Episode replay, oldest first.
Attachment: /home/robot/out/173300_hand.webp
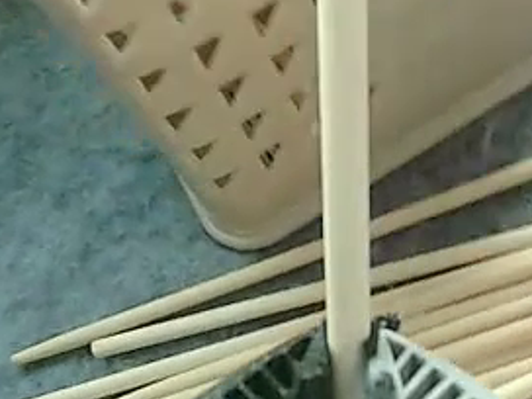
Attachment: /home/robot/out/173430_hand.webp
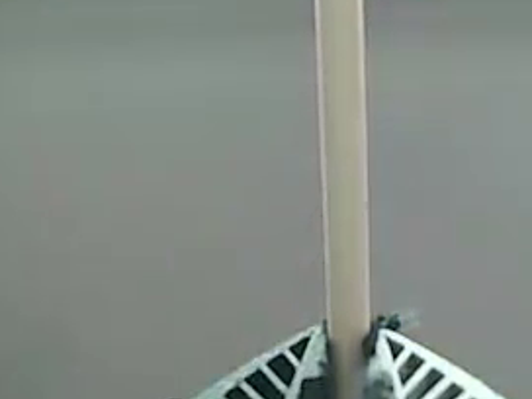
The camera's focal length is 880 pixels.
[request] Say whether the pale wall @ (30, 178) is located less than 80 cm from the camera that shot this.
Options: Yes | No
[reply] Yes
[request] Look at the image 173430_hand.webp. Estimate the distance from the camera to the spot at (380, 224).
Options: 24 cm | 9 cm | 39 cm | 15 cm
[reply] 39 cm
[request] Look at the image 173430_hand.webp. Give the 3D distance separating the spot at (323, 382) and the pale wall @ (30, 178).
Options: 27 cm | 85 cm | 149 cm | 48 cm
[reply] 27 cm
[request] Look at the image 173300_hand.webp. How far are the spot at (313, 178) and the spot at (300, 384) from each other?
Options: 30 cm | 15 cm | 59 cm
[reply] 15 cm
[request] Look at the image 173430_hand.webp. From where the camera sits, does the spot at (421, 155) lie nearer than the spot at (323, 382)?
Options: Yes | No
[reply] No
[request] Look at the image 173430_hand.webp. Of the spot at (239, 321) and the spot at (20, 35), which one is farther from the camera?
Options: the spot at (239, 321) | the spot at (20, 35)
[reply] the spot at (239, 321)
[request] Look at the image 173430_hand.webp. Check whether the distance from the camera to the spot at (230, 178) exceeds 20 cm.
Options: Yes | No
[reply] Yes
